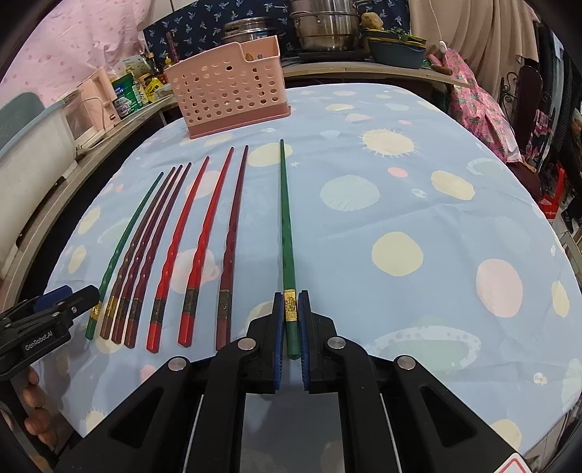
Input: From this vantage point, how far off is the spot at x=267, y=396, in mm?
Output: about 97 millimetres
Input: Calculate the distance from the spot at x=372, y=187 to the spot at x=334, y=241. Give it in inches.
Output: about 2.7 inches
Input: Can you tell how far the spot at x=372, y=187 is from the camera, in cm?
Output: about 18.1 centimetres
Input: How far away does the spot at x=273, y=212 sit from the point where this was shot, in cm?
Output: about 18.2 centimetres
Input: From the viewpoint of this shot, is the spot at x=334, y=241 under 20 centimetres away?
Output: yep
